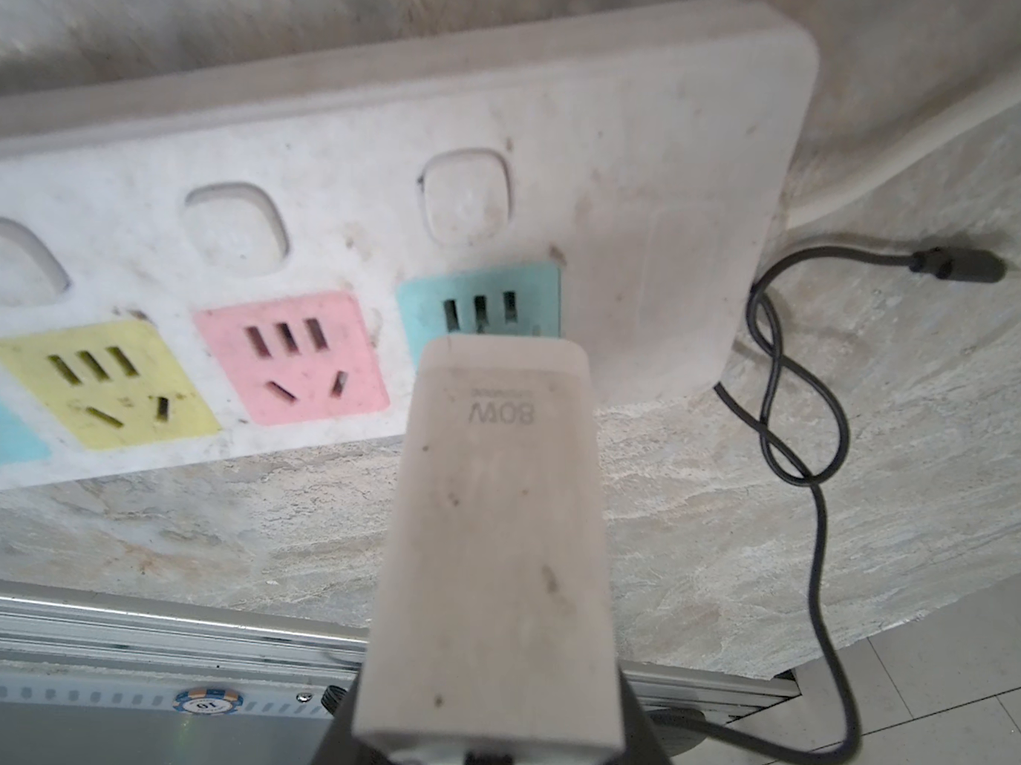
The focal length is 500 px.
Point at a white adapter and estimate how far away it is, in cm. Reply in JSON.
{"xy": [490, 664], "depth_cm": 6.6}
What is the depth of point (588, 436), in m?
0.086
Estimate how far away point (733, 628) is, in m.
0.354
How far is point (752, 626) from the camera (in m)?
0.355
